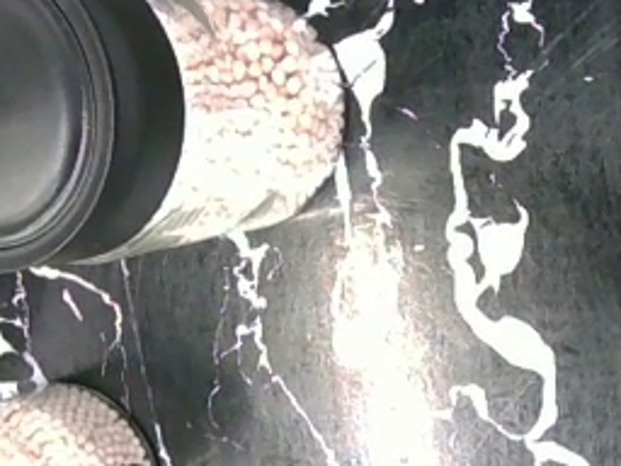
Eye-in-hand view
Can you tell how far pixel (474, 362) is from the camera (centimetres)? 26.4 centimetres
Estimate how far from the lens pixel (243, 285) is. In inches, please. 11.5 inches
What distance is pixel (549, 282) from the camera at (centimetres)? 25.4 centimetres
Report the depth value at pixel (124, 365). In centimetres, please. 31.2 centimetres
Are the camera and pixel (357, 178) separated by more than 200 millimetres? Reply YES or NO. YES
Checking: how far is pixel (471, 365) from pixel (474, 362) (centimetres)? 0.1 centimetres
